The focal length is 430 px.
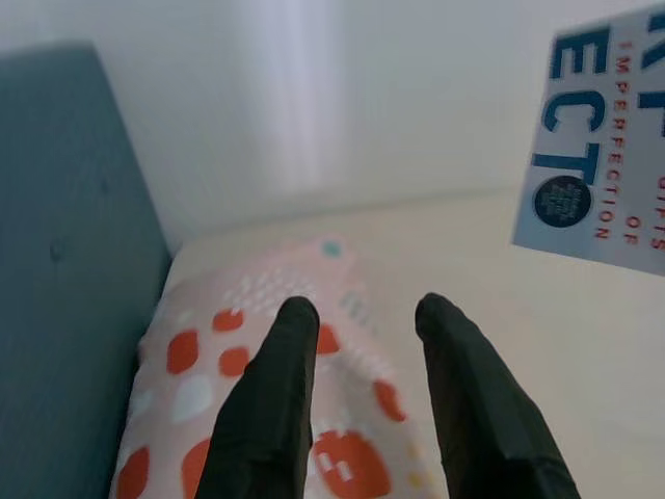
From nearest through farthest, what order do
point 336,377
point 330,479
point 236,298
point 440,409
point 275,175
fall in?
1. point 440,409
2. point 330,479
3. point 336,377
4. point 236,298
5. point 275,175

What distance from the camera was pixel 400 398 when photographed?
48.7cm

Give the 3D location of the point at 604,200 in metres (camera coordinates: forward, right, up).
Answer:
(0.263, 0.168, 0.030)

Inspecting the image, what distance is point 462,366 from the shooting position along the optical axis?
77 mm

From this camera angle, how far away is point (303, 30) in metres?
0.85

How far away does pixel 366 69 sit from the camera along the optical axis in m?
0.91

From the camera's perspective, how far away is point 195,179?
3.065ft

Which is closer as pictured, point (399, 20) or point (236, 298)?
point (236, 298)

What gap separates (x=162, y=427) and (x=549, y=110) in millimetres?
447

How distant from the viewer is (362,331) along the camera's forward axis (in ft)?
1.81

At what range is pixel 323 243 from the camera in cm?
73.8

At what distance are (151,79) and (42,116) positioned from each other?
0.36m

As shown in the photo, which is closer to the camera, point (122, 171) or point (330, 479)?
point (330, 479)

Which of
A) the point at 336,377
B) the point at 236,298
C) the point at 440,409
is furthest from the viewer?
the point at 236,298

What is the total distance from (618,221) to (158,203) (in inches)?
35.01

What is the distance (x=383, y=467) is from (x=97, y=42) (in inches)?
33.81

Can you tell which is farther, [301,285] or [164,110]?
[164,110]

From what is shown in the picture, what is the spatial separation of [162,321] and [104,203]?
222 mm

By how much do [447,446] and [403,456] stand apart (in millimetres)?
361

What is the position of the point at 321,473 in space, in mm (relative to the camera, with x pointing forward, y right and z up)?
(366, -12, -195)

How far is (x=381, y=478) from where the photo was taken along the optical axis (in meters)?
0.37

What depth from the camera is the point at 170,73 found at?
0.84 m

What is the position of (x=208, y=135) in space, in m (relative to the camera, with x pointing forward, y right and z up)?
(0.901, -0.269, 0.240)
